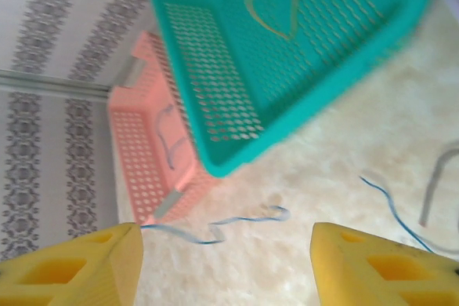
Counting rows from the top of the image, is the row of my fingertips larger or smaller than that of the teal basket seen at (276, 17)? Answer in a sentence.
The row number is larger for the fingertips.
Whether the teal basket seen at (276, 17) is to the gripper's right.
Yes
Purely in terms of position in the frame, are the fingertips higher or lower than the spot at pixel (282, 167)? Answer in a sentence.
In the frame, the fingertips appear lower than the spot at pixel (282, 167).
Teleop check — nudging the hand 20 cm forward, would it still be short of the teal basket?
Yes
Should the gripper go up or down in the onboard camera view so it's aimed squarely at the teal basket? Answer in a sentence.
To point right at the teal basket, the image-frame shift for the gripper is up.
